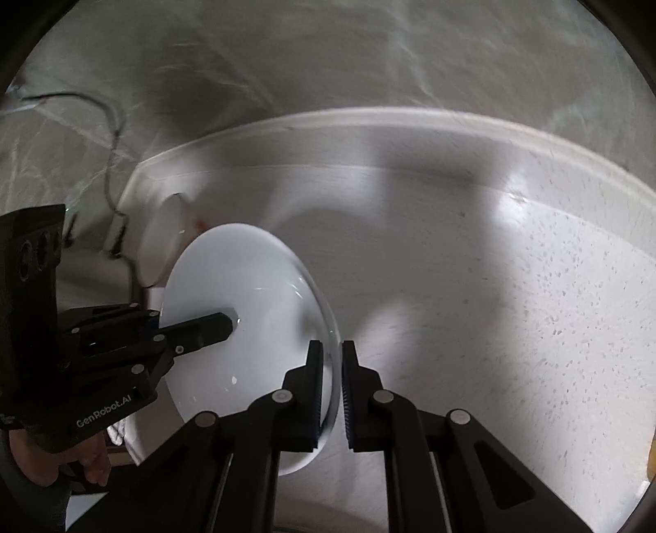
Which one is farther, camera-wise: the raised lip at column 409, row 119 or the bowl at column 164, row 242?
the bowl
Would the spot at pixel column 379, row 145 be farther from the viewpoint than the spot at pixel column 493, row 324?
yes
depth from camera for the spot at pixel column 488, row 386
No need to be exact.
157 mm
